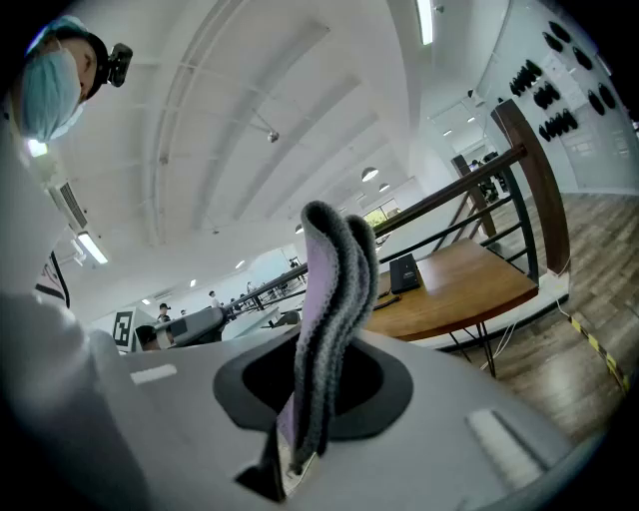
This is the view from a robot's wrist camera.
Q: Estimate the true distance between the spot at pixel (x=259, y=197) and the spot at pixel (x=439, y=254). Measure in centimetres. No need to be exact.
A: Around 543 cm.
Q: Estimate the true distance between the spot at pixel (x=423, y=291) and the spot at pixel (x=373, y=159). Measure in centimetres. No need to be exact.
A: Around 657 cm.
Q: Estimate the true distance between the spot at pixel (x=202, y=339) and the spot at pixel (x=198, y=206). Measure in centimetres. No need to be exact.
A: Around 513 cm.
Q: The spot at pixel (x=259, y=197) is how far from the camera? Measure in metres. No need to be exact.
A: 5.00 m.
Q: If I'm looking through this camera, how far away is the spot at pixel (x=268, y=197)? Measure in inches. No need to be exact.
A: The depth is 206 in.
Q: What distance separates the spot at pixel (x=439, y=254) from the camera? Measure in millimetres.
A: I'd say 760 mm.
